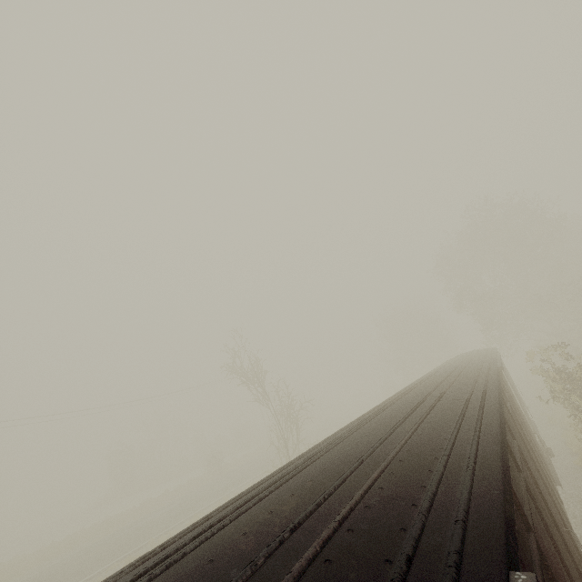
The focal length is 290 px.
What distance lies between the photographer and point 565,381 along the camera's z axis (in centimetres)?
1138

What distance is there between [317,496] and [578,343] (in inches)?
1301

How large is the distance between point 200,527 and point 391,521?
2.12 meters

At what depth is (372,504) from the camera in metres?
2.35

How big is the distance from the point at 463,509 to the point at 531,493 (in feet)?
8.33

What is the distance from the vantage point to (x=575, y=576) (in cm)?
386

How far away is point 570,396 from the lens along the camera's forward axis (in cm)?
1158

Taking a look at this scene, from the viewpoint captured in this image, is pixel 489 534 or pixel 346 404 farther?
pixel 346 404

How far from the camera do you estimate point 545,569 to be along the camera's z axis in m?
2.52

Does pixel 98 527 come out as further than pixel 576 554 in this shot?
Yes

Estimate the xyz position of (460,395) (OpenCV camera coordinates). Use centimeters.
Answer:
(353, 217, 605)

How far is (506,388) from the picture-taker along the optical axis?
8867mm

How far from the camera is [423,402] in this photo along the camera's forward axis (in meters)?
5.94

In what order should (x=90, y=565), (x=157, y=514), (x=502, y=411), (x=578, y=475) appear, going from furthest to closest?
(x=157, y=514)
(x=90, y=565)
(x=578, y=475)
(x=502, y=411)

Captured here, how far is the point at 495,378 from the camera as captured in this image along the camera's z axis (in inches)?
295

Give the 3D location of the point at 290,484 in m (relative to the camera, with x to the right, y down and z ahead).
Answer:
(-0.01, 2.15, 3.24)

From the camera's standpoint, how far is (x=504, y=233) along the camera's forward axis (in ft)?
96.3

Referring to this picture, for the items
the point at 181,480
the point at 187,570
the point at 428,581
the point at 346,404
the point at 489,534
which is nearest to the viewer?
the point at 428,581

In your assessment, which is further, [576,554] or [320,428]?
[320,428]
